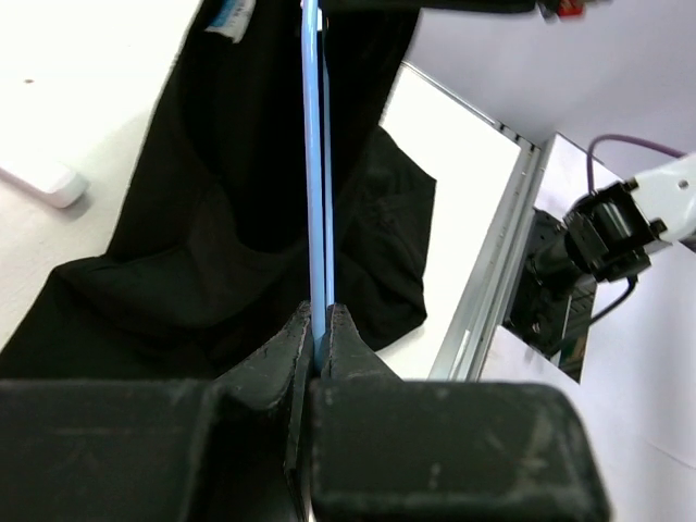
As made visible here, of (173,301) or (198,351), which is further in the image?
(198,351)

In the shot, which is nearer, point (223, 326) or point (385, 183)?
point (223, 326)

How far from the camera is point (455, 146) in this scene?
587mm

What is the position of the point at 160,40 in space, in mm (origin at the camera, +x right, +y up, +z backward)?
(-208, 260, -490)

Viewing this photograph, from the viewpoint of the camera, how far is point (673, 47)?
0.54 metres

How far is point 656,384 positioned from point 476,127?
0.41 m

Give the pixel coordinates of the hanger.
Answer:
(315, 163)

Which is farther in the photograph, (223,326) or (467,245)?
(467,245)

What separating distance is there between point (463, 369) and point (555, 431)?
42.4cm

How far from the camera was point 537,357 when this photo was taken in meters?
0.47

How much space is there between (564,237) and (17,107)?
1.847ft

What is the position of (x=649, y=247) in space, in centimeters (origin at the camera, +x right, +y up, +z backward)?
(29.5, 1.7, -40.1)

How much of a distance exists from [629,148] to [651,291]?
0.744ft

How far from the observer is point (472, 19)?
2.019 feet

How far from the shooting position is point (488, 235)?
53.0 cm

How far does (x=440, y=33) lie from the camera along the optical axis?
25.56 inches

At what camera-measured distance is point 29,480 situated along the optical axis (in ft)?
0.10

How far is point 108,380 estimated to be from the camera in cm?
30.5
